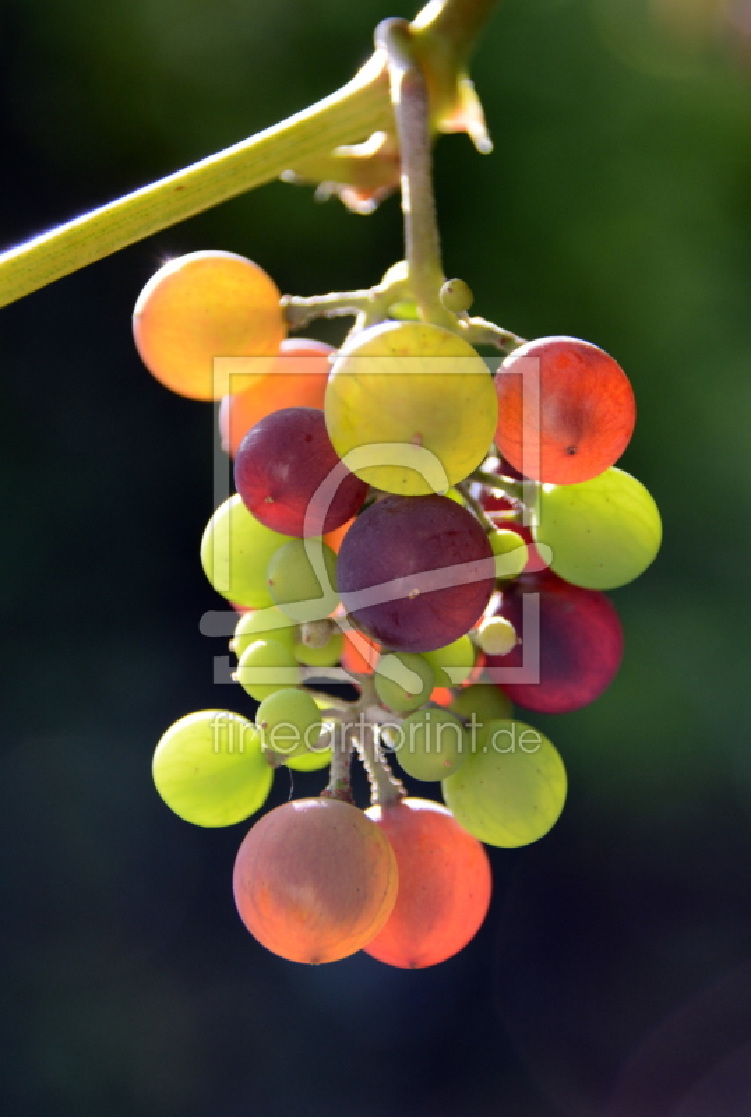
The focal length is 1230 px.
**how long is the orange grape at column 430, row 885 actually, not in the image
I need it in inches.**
0.7 in

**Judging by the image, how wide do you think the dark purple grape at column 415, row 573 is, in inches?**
0.6 in

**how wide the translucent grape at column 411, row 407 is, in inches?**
0.7 in

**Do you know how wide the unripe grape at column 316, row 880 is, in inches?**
0.7 in

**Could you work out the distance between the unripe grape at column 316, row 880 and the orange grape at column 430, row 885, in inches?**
0.8 in

